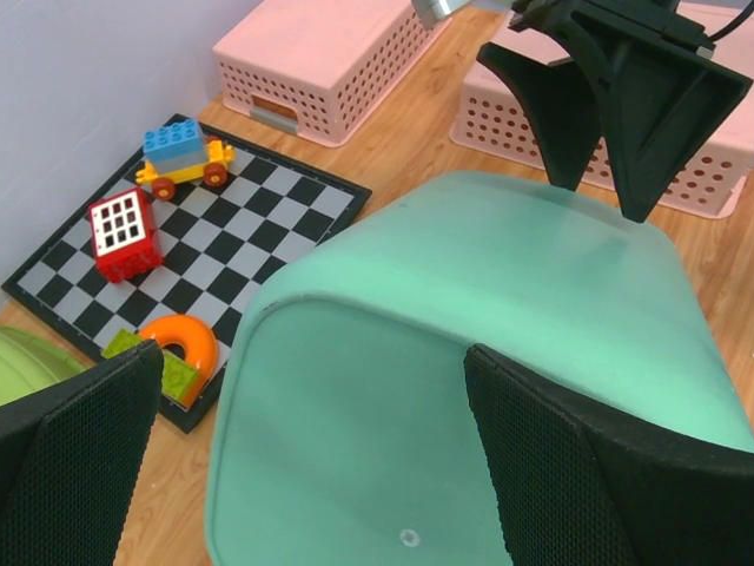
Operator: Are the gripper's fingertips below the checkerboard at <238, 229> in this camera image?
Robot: Yes.
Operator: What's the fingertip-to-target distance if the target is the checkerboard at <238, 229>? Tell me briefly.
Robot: 17.1 inches, roughly.
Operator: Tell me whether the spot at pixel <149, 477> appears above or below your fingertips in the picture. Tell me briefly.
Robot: In the picture, the spot at pixel <149, 477> is below the fingertips.
